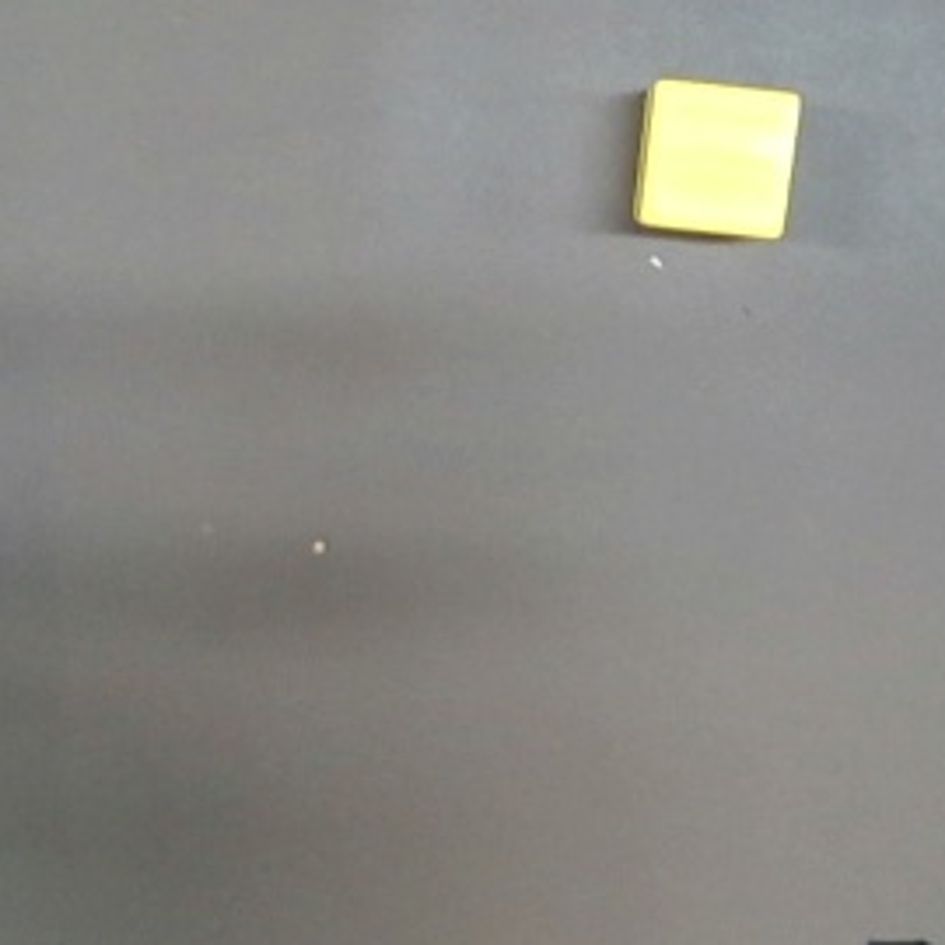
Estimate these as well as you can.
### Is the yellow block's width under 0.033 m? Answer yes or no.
no

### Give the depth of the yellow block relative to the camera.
Its depth is about 0.462 m.

